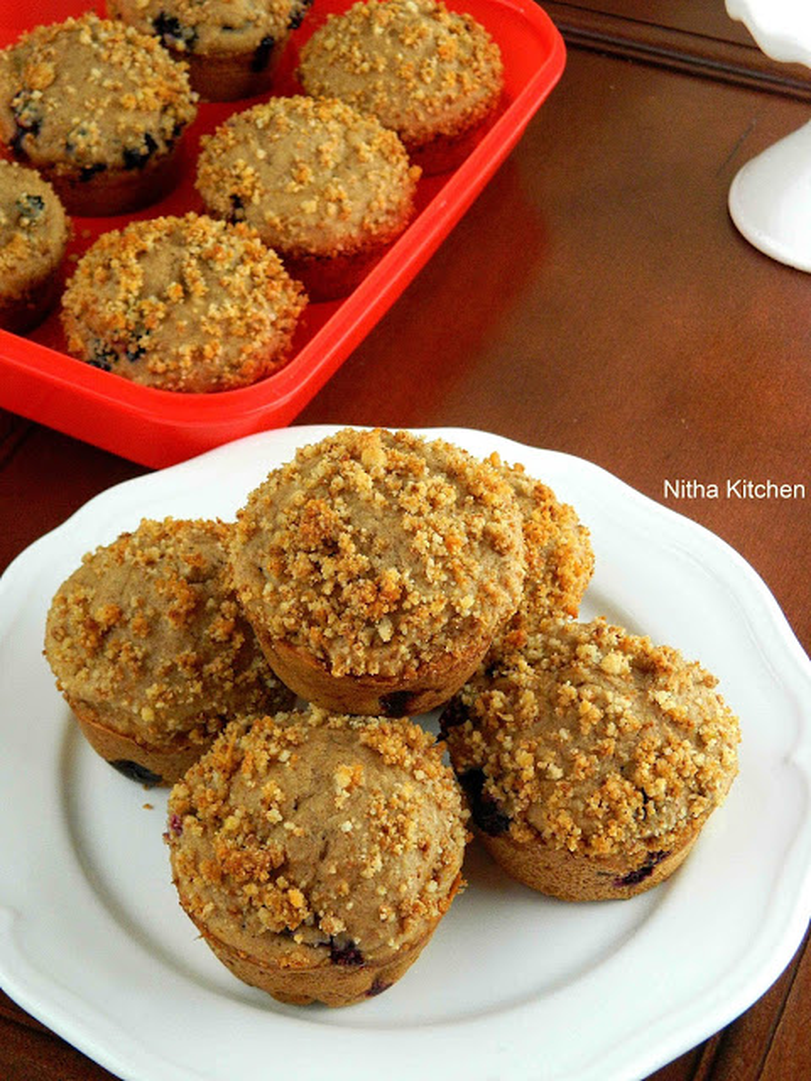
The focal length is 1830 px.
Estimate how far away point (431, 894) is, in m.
0.419
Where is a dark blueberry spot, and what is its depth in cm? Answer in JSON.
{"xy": [484, 804], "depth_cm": 44.2}
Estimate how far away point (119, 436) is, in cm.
55.6
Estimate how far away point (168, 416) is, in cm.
53.4
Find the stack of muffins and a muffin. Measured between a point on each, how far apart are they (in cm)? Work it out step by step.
Stack of muffins: at (370, 657), depth ≈ 41.6 cm
Muffin: at (318, 852), depth ≈ 41.2 cm
Offset in the image plane ≈ 4.5 cm
Depth offset = 41.6 − 41.2 = 0.4 cm
Distance = √(offset in the image plane² + depth offset²) = √(4.5² + 0.4²) = 4.5 cm
